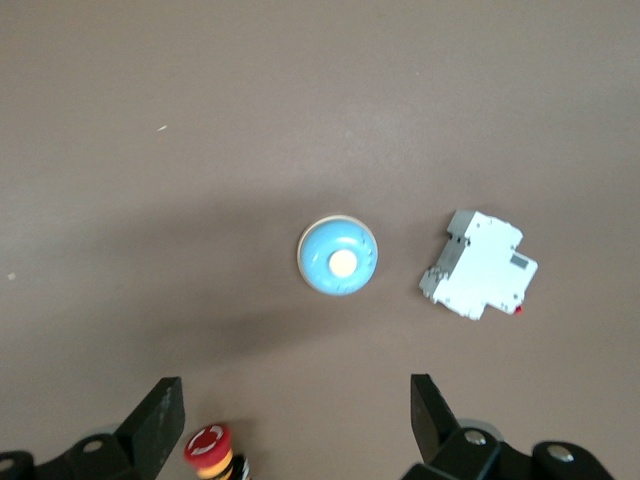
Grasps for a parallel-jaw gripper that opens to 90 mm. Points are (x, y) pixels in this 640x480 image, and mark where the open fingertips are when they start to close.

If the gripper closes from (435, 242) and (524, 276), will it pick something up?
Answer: Yes

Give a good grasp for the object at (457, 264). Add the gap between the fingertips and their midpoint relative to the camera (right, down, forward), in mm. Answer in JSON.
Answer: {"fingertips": [[455, 315], [502, 217]], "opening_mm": 90, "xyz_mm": [130, 21, 321]}

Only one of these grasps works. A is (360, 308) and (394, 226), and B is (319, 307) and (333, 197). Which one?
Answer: B

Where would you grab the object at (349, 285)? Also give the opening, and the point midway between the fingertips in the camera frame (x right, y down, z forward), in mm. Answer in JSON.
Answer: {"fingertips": [[294, 282], [381, 224]], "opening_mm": 83, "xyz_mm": [12, 10, 309]}

